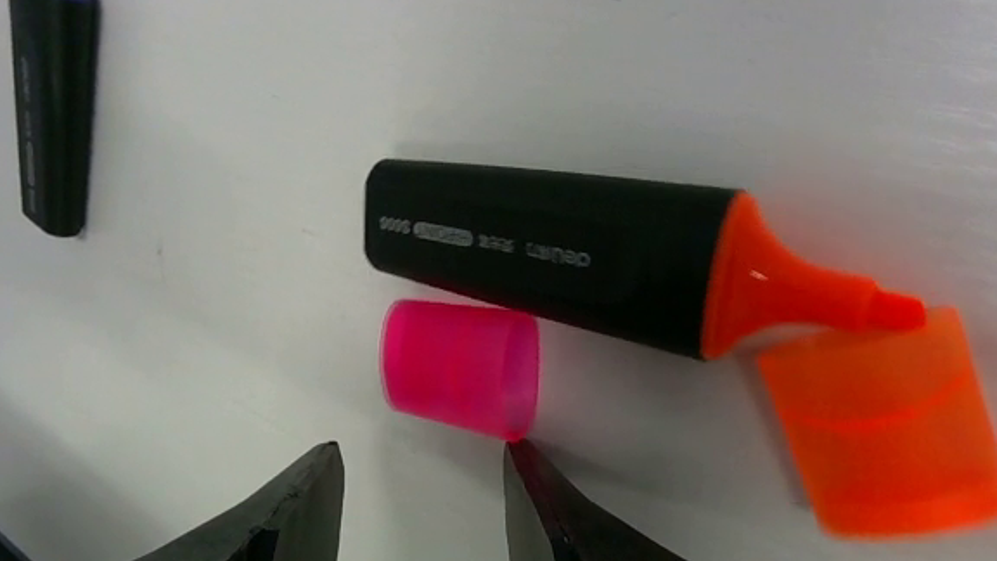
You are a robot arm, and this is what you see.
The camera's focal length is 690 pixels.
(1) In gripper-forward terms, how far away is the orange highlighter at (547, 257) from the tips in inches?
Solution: 0.4 inches
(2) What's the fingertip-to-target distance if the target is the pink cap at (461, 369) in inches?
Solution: 1.0 inches
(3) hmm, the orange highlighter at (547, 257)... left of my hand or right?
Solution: right
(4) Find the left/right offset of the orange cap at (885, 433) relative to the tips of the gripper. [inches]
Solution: 2.7 inches to the right
